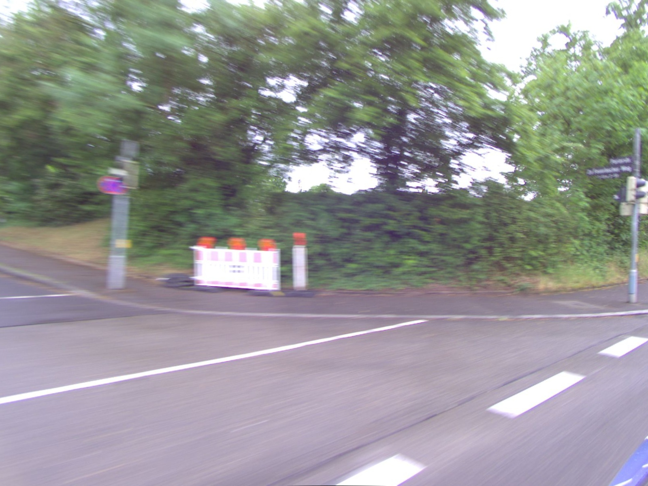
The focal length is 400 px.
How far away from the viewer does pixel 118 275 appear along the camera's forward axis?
11.7 m

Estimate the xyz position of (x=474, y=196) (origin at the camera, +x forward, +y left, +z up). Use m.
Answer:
(10.13, -3.84, 1.14)

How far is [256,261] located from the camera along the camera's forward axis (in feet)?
32.7

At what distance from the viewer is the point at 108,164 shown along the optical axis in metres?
13.1

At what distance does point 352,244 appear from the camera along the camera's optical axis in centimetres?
1050

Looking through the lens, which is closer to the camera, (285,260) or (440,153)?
(440,153)

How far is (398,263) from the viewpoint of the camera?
413 inches

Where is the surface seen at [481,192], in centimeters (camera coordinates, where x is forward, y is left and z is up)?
(1038, -412, 126)

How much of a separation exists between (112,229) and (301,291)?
7998mm

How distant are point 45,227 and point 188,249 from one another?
9.48 m

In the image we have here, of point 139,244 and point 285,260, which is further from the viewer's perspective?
point 139,244

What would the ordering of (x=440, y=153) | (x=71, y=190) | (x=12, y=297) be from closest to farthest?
1. (x=12, y=297)
2. (x=440, y=153)
3. (x=71, y=190)

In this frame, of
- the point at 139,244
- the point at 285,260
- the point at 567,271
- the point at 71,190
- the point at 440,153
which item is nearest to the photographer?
the point at 440,153

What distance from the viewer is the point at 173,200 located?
42.8 ft

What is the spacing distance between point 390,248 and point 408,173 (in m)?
2.08

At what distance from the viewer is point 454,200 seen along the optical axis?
1036 cm

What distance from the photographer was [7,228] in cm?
1843

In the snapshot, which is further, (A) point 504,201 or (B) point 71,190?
(B) point 71,190

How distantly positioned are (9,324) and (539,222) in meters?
12.0

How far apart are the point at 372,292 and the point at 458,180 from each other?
3737 mm

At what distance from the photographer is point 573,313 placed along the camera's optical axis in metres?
8.11

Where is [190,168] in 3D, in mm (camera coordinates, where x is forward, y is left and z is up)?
(12126, 3963, 2143)

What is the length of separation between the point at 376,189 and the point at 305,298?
3370 mm
